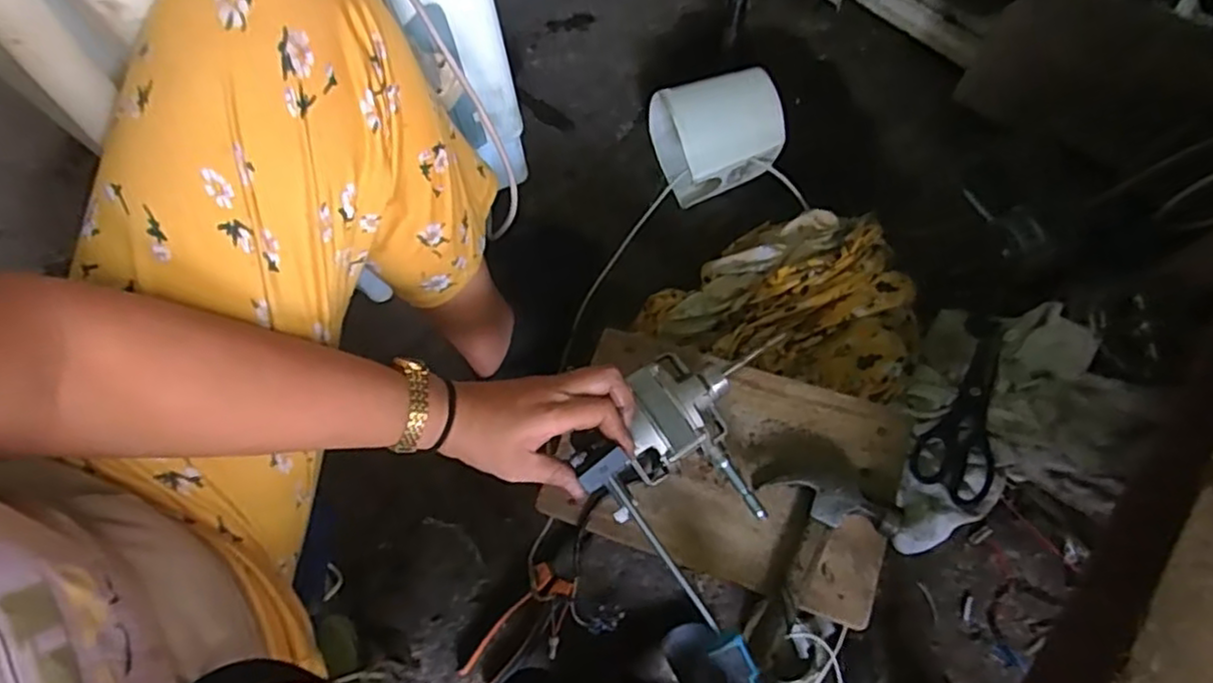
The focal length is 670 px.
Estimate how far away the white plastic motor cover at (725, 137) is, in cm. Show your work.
Edges: (655, 154), (781, 100)
True span parallel to the image plane ≈ 16.5 cm
Span in the image = sqrt((781 - 655)^2 + (154 - 100)^2) = 137 px
Distance from the camera = focal length * true span / span in the image = 670 * 16.5 / 137 = 80.7 cm
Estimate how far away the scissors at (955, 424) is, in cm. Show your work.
Edges: (997, 320), (926, 485)
True span parallel to the image plane ≈ 18.8 cm
Span in the image = sqrt((997 - 926)^2 + (485 - 320)^2) = 180 px
Distance from the camera = focal length * true span / span in the image = 670 * 18.8 / 180 = 70.0 cm
